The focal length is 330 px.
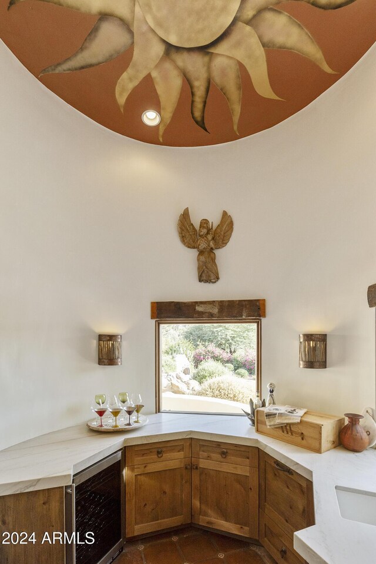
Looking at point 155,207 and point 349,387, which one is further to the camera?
point 155,207

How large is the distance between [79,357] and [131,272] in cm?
89

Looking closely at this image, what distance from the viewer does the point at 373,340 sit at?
2.30 metres

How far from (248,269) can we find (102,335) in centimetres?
145

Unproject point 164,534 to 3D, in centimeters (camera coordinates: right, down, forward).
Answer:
(-18, 196, 255)

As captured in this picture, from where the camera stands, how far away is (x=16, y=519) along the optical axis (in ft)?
5.88

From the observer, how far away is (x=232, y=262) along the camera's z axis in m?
3.11

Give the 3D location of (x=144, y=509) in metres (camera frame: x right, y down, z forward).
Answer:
(-0.32, 1.68, 2.43)

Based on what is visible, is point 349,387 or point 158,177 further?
point 158,177

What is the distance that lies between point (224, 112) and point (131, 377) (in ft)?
8.29

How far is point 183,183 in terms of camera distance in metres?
3.26

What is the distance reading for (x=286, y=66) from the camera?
246 cm

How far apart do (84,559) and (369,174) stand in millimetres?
3166

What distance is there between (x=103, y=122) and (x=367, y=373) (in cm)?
302

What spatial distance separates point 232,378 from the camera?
3135 millimetres

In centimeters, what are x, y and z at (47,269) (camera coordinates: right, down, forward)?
(-111, -10, 261)

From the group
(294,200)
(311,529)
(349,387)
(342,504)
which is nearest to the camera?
(311,529)

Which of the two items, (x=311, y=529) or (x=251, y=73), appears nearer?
(x=311, y=529)

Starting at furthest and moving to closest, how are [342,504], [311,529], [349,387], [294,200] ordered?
[294,200] > [349,387] > [342,504] > [311,529]

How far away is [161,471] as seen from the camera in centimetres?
248

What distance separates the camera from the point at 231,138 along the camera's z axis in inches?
125

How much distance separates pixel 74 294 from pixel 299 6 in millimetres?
2586

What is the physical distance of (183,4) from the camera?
2080 mm
